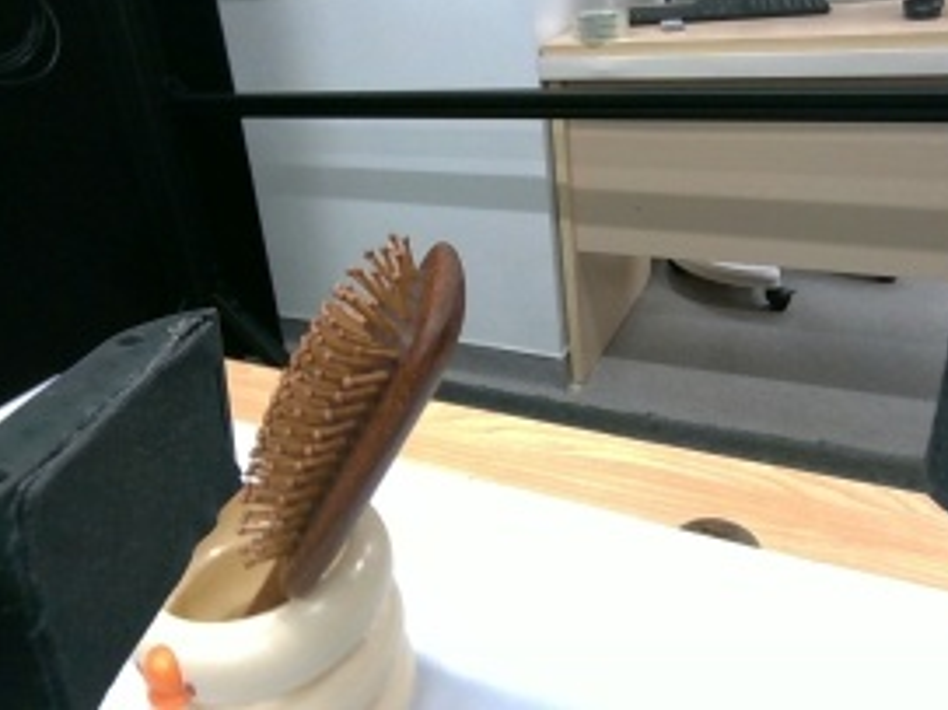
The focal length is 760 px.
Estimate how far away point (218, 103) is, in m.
1.38
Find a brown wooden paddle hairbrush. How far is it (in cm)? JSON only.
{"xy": [369, 361], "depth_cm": 22.5}
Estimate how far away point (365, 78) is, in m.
1.55
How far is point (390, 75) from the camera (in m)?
1.52
